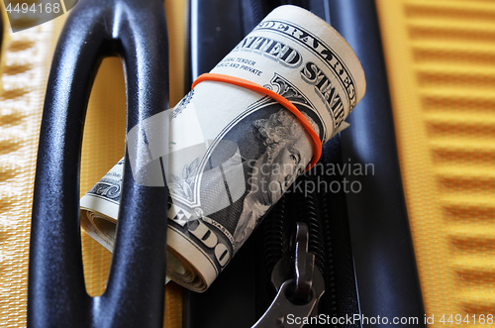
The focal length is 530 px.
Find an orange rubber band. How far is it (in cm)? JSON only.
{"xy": [275, 97], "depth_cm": 12.8}
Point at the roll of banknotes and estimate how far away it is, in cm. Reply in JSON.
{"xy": [236, 143], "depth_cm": 12.5}
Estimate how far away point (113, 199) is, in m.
0.122
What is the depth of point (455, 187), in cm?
15.5
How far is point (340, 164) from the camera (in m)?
0.155
